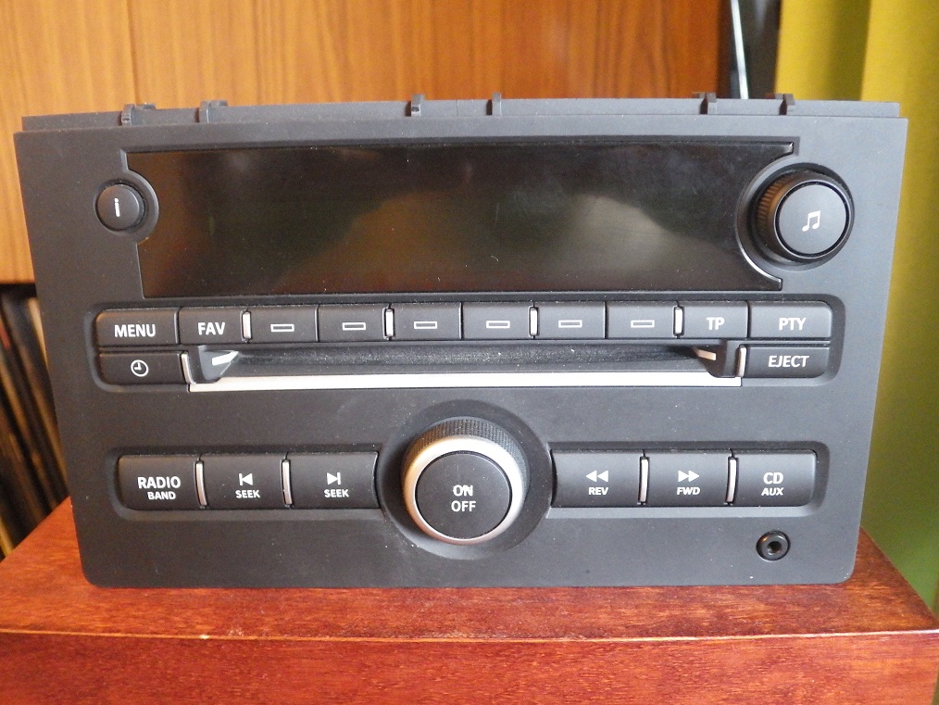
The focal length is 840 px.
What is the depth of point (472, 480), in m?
0.217
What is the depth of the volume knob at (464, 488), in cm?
22.4
